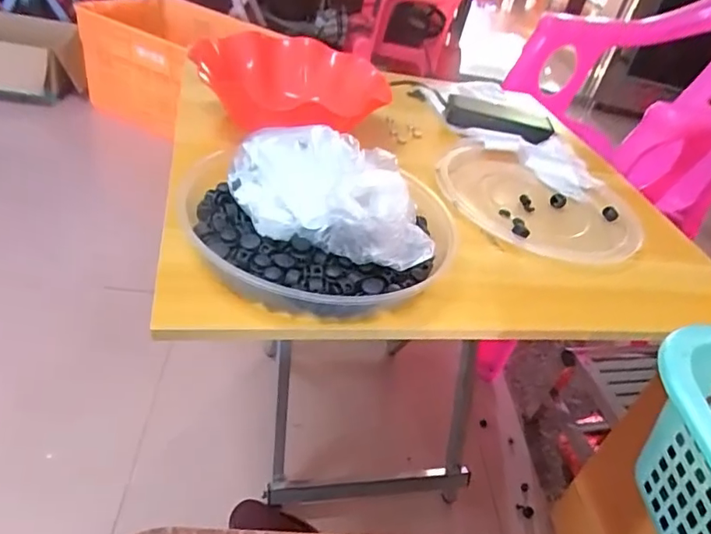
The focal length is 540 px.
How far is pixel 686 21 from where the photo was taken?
115.8 centimetres

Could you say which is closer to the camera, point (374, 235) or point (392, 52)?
point (374, 235)

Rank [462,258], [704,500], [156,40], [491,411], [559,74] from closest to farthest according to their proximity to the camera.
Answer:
[704,500], [462,258], [491,411], [559,74], [156,40]

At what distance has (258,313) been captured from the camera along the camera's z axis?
0.401 metres

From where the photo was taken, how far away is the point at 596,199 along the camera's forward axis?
64.6 cm

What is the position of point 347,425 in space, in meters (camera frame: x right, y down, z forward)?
(-0.015, 0.299, 1.019)

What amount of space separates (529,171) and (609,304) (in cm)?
21.6

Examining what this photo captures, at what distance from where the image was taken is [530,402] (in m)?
1.114

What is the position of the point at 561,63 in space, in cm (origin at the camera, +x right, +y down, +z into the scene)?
(48.0, -47.3, 124.7)

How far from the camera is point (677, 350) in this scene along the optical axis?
307 millimetres

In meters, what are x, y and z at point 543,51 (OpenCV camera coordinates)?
(0.432, -0.494, 1.228)

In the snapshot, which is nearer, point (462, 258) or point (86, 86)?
point (462, 258)

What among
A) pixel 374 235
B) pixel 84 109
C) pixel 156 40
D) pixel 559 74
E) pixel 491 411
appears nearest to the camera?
pixel 374 235

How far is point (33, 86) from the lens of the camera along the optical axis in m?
1.623

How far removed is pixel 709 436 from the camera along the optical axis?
27.8 centimetres

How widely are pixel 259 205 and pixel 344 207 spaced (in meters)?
0.089

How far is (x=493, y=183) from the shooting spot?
2.192 ft

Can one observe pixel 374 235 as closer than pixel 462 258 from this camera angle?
Yes

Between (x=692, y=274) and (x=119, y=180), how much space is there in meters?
1.480

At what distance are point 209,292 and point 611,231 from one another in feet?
1.474

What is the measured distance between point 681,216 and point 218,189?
996 mm

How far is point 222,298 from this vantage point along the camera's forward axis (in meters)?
0.405

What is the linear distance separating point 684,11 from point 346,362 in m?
1.051
